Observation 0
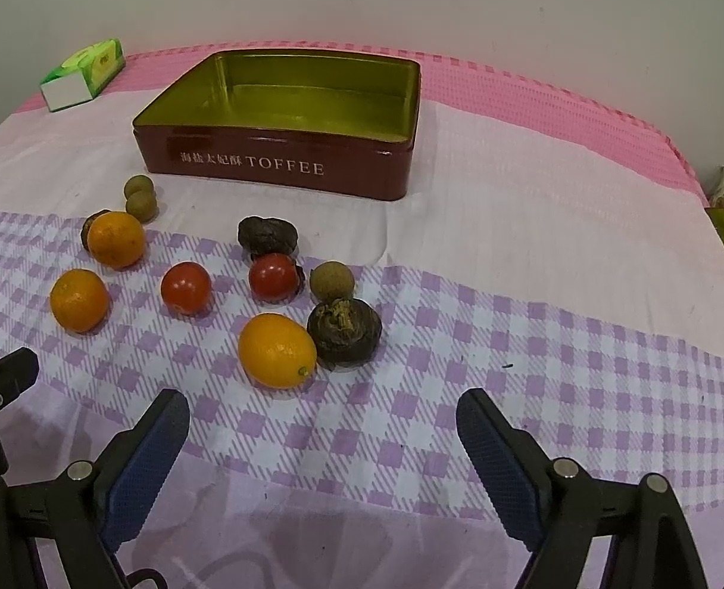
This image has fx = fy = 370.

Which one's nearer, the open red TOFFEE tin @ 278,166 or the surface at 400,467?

the surface at 400,467

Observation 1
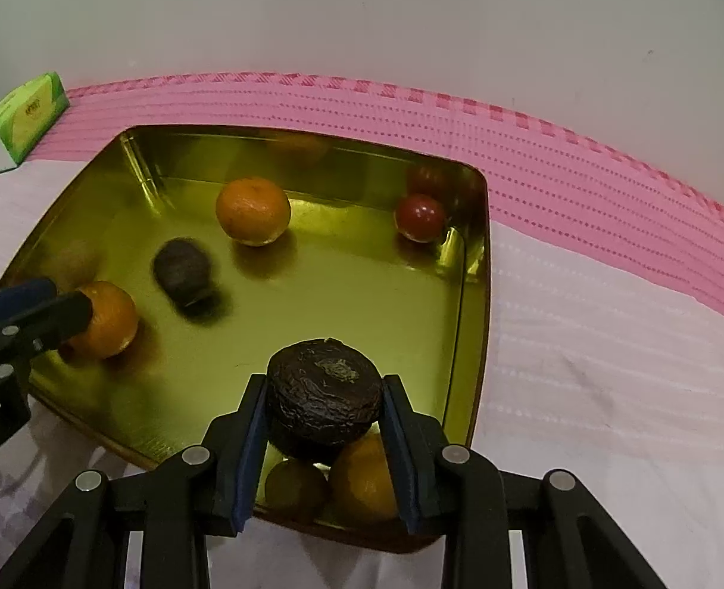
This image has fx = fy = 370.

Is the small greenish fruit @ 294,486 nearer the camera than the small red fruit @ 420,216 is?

yes

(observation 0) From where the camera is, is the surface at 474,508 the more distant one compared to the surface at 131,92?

no

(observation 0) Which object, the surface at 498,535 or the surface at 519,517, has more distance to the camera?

the surface at 498,535

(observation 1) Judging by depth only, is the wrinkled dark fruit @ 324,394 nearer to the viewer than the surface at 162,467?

no

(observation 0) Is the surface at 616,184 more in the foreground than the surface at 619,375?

no

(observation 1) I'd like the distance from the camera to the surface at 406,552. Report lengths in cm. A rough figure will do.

about 9 cm

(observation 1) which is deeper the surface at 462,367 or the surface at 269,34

the surface at 269,34

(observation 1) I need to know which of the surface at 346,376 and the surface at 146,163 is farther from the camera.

the surface at 146,163

